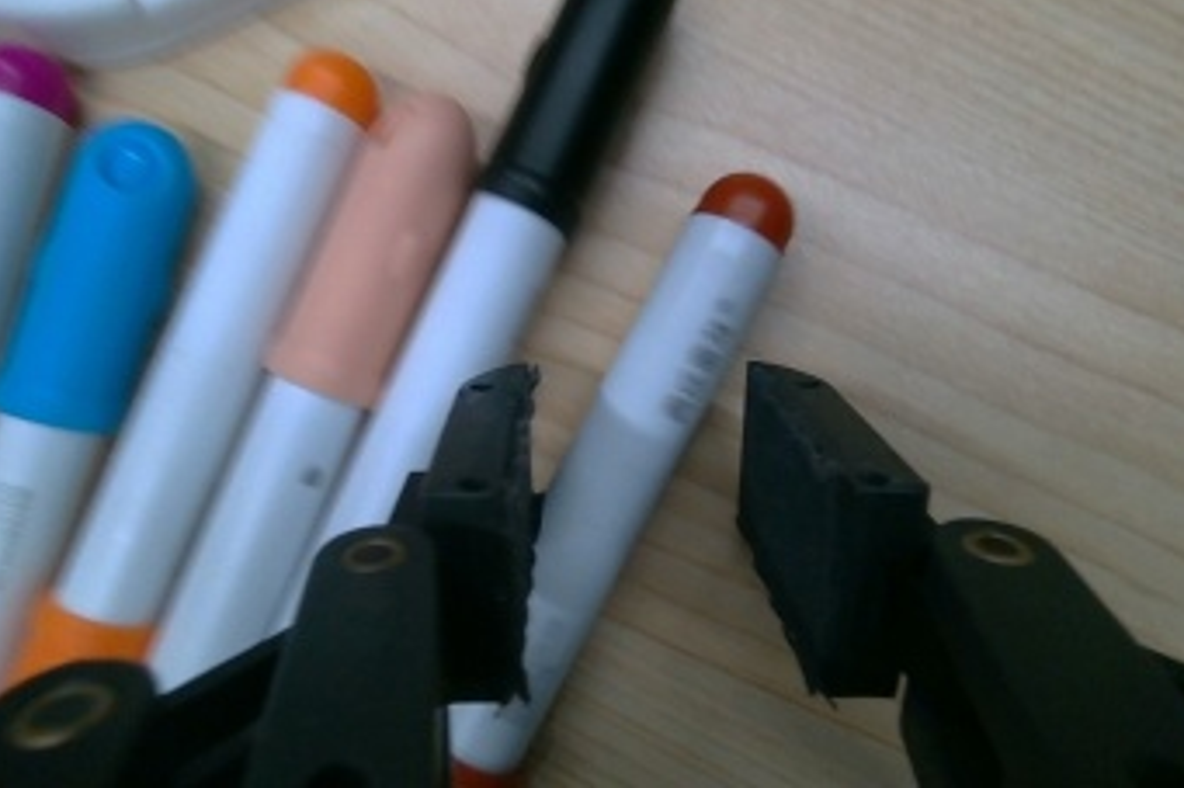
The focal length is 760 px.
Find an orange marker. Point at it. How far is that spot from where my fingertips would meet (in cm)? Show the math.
Where the fingertips would meet: at (634, 415), depth ≈ 11.2 cm
Orange marker: at (98, 612), depth ≈ 10.6 cm
Forward = object depth - fingertip depth = 10.6 - 11.2 = -0.6 cm
Right of the fingertips ≈ -7.6 cm
Down from the fingertips ≈ 2.8 cm
Distance = sqrt(forward^2 + right^2 + down^2) = sqrt((-0.6)^2 + (-7.6)^2 + 2.8^2) = 8.1 cm
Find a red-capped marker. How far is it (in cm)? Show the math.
Pixel: (682, 345)
Edge pixels: (564, 458), (654, 503)
Apparent size = sqrt((654 - 564)^2 + (503 - 458)^2) = 101 px
Actual size ≈ 1.4 cm
Depth = focal length * actual size / apparent size = 760 * 1.4 / 101 = 10.5 cm
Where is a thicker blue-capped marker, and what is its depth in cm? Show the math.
Pixel: (102, 275)
Edge pixels: (52, 426), (155, 127)
Apparent size = sqrt((155 - 52)^2 + (426 - 127)^2) = 316 px
Actual size ≈ 4.7 cm
Depth = focal length * actual size / apparent size = 760 * 4.7 / 316 = 11.3 cm
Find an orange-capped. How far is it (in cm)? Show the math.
Pixel: (328, 74)
Edge pixels: (298, 61), (375, 102)
Apparent size = sqrt((375 - 298)^2 + (102 - 61)^2) = 87 px
Actual size ≈ 1.2 cm
Depth = focal length * actual size / apparent size = 760 * 1.2 / 87 = 10.5 cm
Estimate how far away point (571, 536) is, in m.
0.10
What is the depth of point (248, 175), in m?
0.11
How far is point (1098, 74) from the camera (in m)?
0.12
